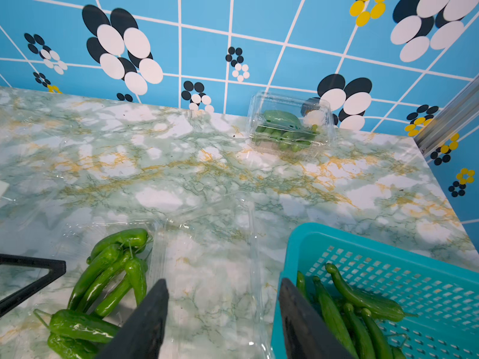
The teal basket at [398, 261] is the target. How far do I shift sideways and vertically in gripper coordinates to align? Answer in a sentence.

The gripper should go 17.6 centimetres to the right and 7.0 centimetres down.

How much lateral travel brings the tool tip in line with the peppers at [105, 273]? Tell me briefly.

Should be 13.6 centimetres to the left.

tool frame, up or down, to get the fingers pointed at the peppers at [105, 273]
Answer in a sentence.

In the gripper's frame, pointing straight at the peppers at [105, 273] requires the gripper to move down.

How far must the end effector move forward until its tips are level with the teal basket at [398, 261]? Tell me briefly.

Something like 7.9 centimetres.

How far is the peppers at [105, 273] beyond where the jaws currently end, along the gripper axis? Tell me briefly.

10.3 centimetres.

